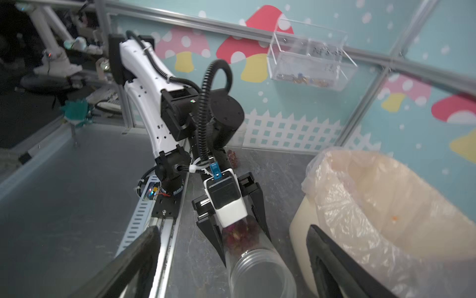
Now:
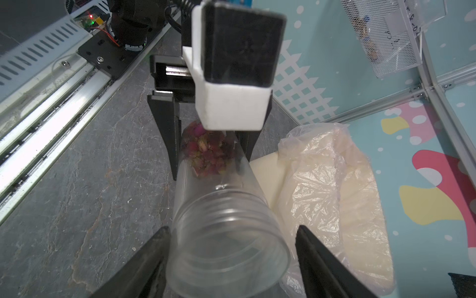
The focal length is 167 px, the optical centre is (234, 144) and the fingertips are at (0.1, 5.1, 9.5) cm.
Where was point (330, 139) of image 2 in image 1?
[327, 163]
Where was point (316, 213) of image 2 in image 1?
[349, 225]
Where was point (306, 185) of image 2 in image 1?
[330, 209]
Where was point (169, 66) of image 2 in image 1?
[201, 201]
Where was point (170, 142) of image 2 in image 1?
[216, 243]
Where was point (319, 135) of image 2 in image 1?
[318, 166]
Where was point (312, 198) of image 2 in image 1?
[339, 215]
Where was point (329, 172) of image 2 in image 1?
[339, 188]
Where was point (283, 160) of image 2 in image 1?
[311, 199]
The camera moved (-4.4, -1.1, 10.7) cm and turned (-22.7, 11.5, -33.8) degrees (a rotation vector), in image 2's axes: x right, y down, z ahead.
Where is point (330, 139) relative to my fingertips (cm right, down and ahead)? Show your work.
In image 1: (327, 163)
Lens distortion: small
With the camera's turn undone = (327, 163) rotated by (22.7, -11.5, 33.8) degrees = (282, 136)
Parallax in x = 282 − 330 = -48 px
Pixels from centre = 282 − 234 = 48 px
Depth = (focal length × move right − pixels from centre × move ahead) ÷ parallax = (167 × (-4.4) − 48 × 10.7) ÷ (-48) = (-734.8 − 513.6) ÷ (-48) = -1248.4 ÷ (-48) = 26.0 cm
Right of the camera ≈ 15.1 cm
Down from the camera ≈ -0.8 cm
From the fingertips = (right, down, depth) − fingertips = (15.1, -0.8, 26.0) − (0.1, 5.1, 9.5) = (15.0, -5.9, 16.5) cm
Is that point where the fingertips would close? no
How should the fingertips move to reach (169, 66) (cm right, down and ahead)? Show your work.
In image 1: (201, 201)
Lens distortion: small, but non-square pixels can throw off triangulation
Depth by eye ≈ 13.4 cm
Right of the camera ≈ -5.2 cm
Down from the camera ≈ -5.9 cm
From the fingertips = (right, down, depth) − fingertips = (-5.2, -5.9, 13.4) − (0.1, 5.1, 9.5) = (-5.3, -11.0, 3.9) cm
Is that point where the fingertips would close? no
